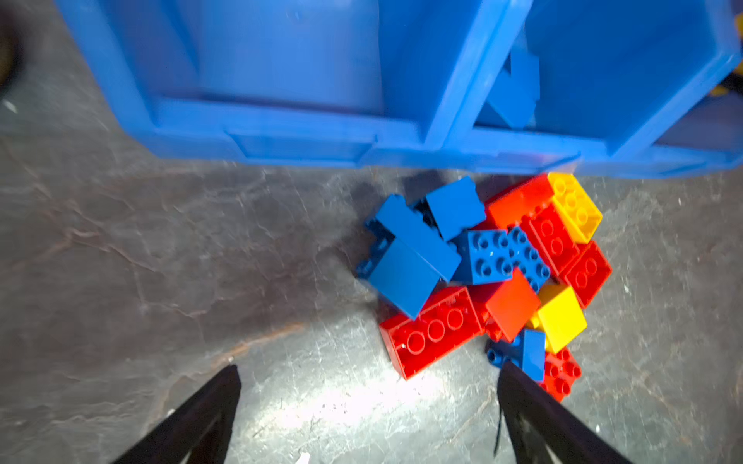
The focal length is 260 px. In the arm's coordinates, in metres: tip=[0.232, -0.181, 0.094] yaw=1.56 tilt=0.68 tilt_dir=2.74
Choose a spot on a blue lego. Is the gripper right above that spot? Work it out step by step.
Blue lego: pixel (396, 271)
Spot straight below the gripper: (331, 328)
Error right in the image ≈ 0.035 m
Error up in the image ≈ 0.035 m
Image right, in the arm's axes = (cos(yaw), sin(yaw)) = (cos(1.56), sin(1.56)) = (0.011, 1.000)
Image up, in the arm's axes = (-sin(yaw), cos(yaw)) = (-1.000, 0.011)
Move = error right · image right + error up · image up = 0.035 · (0.011, 1.000) + 0.035 · (-1.000, 0.011) = (-0.035, 0.035) m
Goal = tip + move = (0.232, -0.181) + (-0.035, 0.035) = (0.197, -0.146) m
Distance to move = √((-0.035)² + 0.035²) = 0.049 m
Lined up (within 0.02 m)? 0.049 ≥ 0.02, so no
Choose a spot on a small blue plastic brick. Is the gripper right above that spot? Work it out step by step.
Small blue plastic brick: pixel (396, 219)
Spot straight below the gripper: (331, 328)
Error right in the image ≈ 0.035 m
Error up in the image ≈ 0.065 m
Image right, in the arm's axes = (cos(yaw), sin(yaw)) = (cos(1.56), sin(1.56)) = (0.011, 1.000)
Image up, in the arm's axes = (-sin(yaw), cos(yaw)) = (-1.000, 0.011)
Move = error right · image right + error up · image up = 0.035 · (0.011, 1.000) + 0.065 · (-1.000, 0.011) = (-0.065, 0.036) m
Goal = tip + move = (0.232, -0.181) + (-0.065, 0.036) = (0.167, -0.145) m
Distance to move = √((-0.065)² + 0.036²) = 0.074 m
Lined up (within 0.02 m)? 0.074 ≥ 0.02, so no
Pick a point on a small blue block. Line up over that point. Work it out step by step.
Small blue block: pixel (509, 99)
Spot straight below the gripper: (331, 328)
Error right in the image ≈ 0.127 m
Error up in the image ≈ 0.156 m
Image right, in the arm's axes = (cos(yaw), sin(yaw)) = (cos(1.56), sin(1.56)) = (0.011, 1.000)
Image up, in the arm's axes = (-sin(yaw), cos(yaw)) = (-1.000, 0.011)
Move = error right · image right + error up · image up = 0.127 · (0.011, 1.000) + 0.156 · (-1.000, 0.011) = (-0.155, 0.129) m
Goal = tip + move = (0.232, -0.181) + (-0.155, 0.129) = (0.077, -0.052) m
Distance to move = √((-0.155)² + 0.129²) = 0.202 m
Lined up to begin with (within 0.02 m)? 0.202 ≥ 0.02, so no
